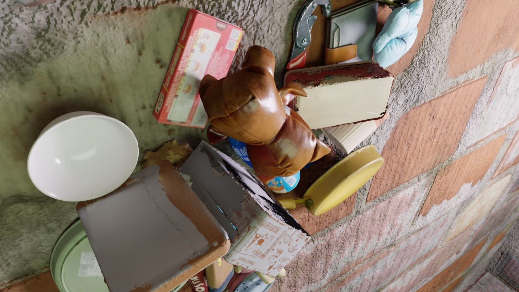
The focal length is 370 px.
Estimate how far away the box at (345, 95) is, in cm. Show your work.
Edge pixels: (292, 101), (392, 86)
Real size ≈ 16.2 cm
Apparent size = √((392 − 292)² + (101 − 86)²) = 101 px
Depth = focal length × real size / apparent size = 370 × 16.2 / 101 = 59.3 cm
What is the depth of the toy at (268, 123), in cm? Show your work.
Edge pixels: (251, 46), (322, 157)
Real size ≈ 18.1 cm
Apparent size = √((322 − 251)² + (157 − 46)²) = 132 px
Depth = focal length × real size / apparent size = 370 × 18.1 / 132 = 50.7 cm
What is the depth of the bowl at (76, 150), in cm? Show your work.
Edge pixels: (28, 157), (138, 157)
Real size ≈ 13.2 cm
Apparent size = 138 − 28 = 110 px
Depth = focal length × real size / apparent size = 370 × 13.2 / 110 = 44.4 cm
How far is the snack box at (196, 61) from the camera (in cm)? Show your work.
Edge pixels: (217, 18), (175, 125)
Real size ≈ 15.5 cm
Apparent size = √((217 − 175)² + (125 − 18)²) = 115 px
Depth = focal length × real size / apparent size = 370 × 15.5 / 115 = 49.9 cm
